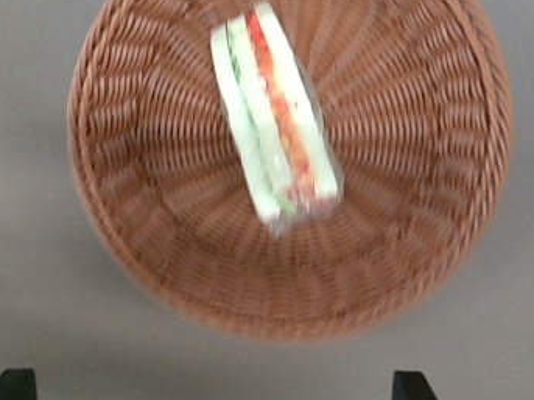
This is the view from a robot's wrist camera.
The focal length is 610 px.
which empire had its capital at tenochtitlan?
the aztec empire
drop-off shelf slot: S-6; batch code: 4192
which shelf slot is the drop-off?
the drop-off shelf slot is S-6.
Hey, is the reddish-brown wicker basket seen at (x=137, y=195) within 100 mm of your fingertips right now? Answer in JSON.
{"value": false}
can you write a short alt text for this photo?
a wrapped sandwich lying in a round woven basket on a grey surface, seen from above.
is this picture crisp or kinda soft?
a bit soft and blurry
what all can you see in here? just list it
wrapped sandwich, wicker basket, grey surface, two dark gripper tips
